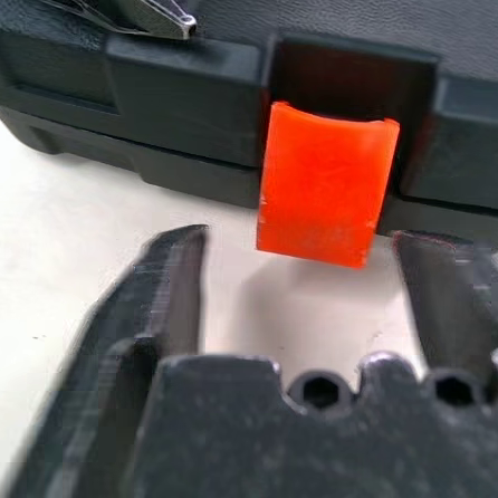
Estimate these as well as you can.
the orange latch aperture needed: 3 centimetres
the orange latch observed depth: 10 centimetres
